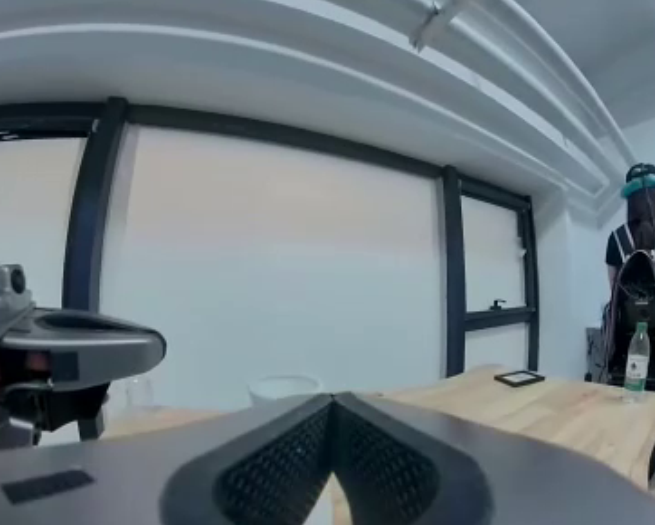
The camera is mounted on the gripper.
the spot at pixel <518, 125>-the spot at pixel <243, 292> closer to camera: the spot at pixel <243, 292>
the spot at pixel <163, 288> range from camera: 3.2 ft
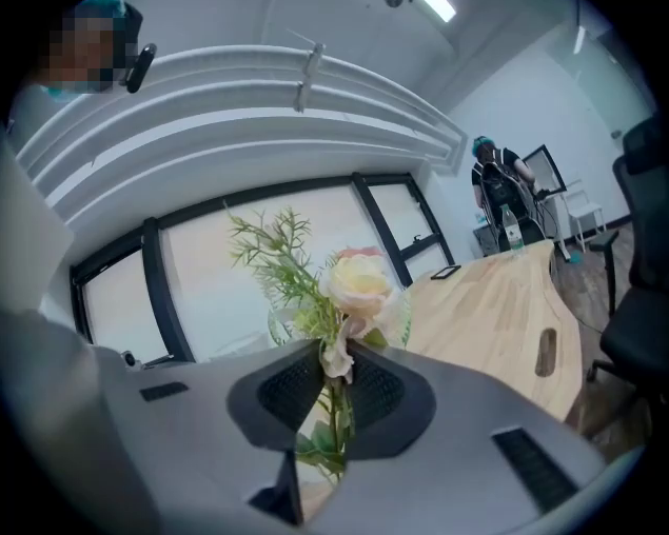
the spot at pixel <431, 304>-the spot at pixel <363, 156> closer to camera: the spot at pixel <431, 304>
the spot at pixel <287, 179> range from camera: 3.6 ft
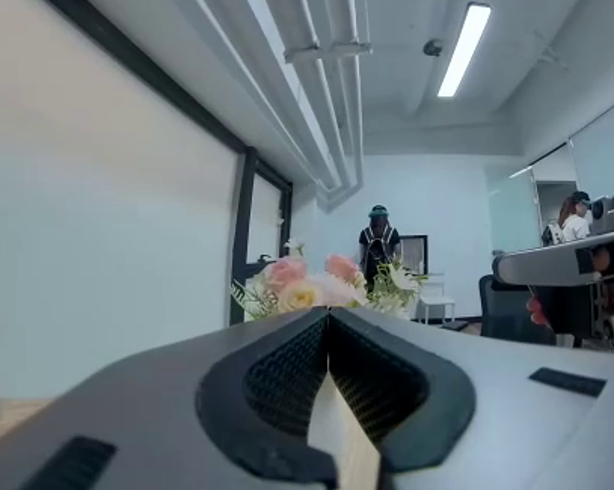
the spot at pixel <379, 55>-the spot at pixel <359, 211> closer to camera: the spot at pixel <379, 55>
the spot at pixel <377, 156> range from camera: 10.7 ft
